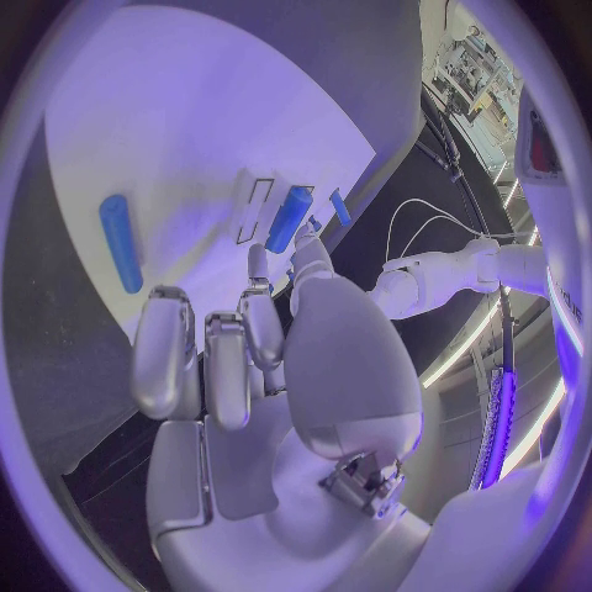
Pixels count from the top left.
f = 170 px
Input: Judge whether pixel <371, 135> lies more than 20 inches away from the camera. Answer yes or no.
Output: No.
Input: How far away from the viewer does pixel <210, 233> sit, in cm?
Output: 12.3 centimetres.
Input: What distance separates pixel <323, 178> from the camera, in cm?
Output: 19.1 centimetres.
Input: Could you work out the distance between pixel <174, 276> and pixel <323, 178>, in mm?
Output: 191 millimetres.
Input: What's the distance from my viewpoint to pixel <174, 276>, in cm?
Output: 12.1 centimetres.
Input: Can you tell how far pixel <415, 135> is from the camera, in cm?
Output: 33.9 centimetres.
